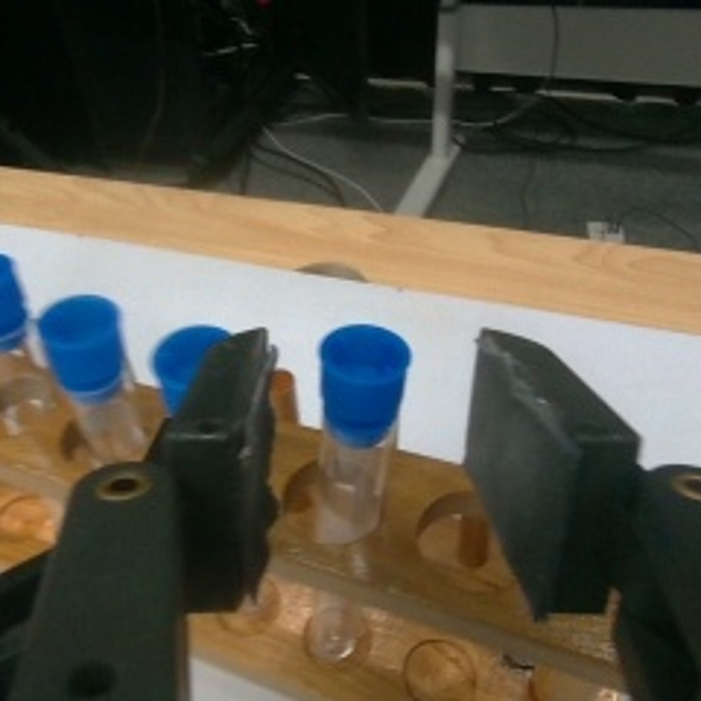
**Question:** Someone faces the lens and wants the blue-capped test tube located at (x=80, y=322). Starting from the blue cap located at (x=363, y=351), which way should they reach, their left or right?
**Answer:** right

**Question:** If I put my fingers on the right side of the blue cap located at (x=363, y=351), from the camera's view, are they between the blue cap located at (x=363, y=351) and the blue-capped test tube?
**Answer:** no

